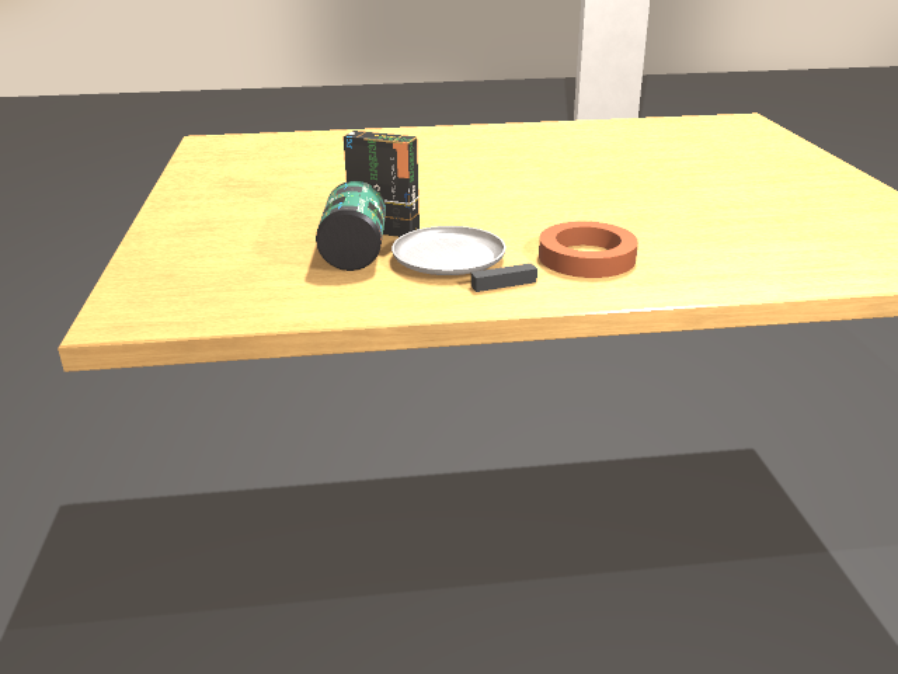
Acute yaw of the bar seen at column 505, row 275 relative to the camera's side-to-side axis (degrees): 19
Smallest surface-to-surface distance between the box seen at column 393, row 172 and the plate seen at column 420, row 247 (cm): 1.2
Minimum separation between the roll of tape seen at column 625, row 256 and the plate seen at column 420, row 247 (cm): 4.0
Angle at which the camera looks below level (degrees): 29
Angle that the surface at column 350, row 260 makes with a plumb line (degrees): 1
